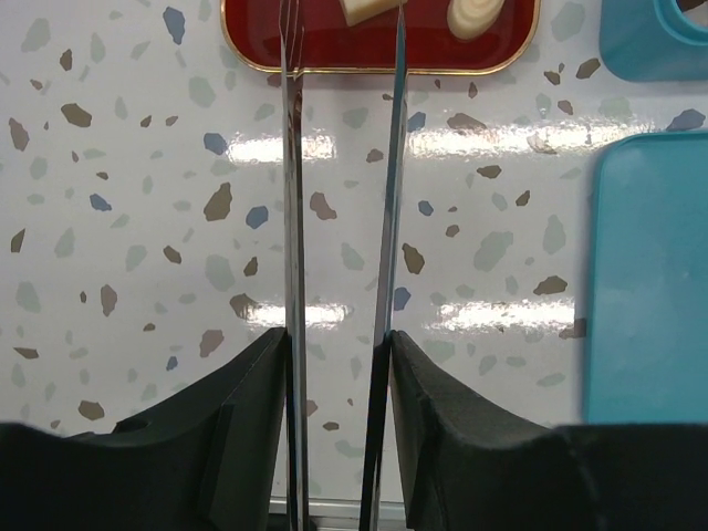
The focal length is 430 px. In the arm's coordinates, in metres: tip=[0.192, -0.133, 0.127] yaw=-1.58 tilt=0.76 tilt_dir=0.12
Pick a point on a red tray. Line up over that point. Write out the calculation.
Red tray: pixel (337, 49)
Going straight down, the gripper lands at: (367, 291)
Gap right in the image: about -0.017 m
Gap up in the image: about 0.141 m
Image right, in the arm's axes = (cos(yaw), sin(yaw)) = (cos(-1.58), sin(-1.58)) = (-0.009, -1.000)
Image up, in the arm's axes = (-sin(yaw), cos(yaw)) = (1.000, -0.009)
Move = gap right * image right + gap up * image up = -0.017 * (-0.009, -1.000) + 0.141 * (1.000, -0.009) = (0.141, 0.016) m
Goal = tip + move = (0.192, -0.133) + (0.141, 0.016) = (0.333, -0.117) m
Distance to move = sqrt(0.141^2 + 0.016^2) = 0.142 m
Already lined up (within 0.02 m)? 0.142 >= 0.02, so no
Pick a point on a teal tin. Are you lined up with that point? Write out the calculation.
Teal tin: pixel (649, 41)
Going straight down, the gripper lands at: (367, 291)
Gap right in the image: about 0.134 m
Gap up in the image: about 0.124 m
Image right, in the arm's axes = (cos(yaw), sin(yaw)) = (cos(-1.58), sin(-1.58)) = (-0.009, -1.000)
Image up, in the arm's axes = (-sin(yaw), cos(yaw)) = (1.000, -0.009)
Move = gap right * image right + gap up * image up = 0.134 * (-0.009, -1.000) + 0.124 * (1.000, -0.009) = (0.123, -0.135) m
Goal = tip + move = (0.192, -0.133) + (0.123, -0.135) = (0.315, -0.268) m
Distance to move = sqrt(0.123^2 + (-0.135)^2) = 0.183 m
Lined up (within 0.02 m)? 0.183 >= 0.02, so no
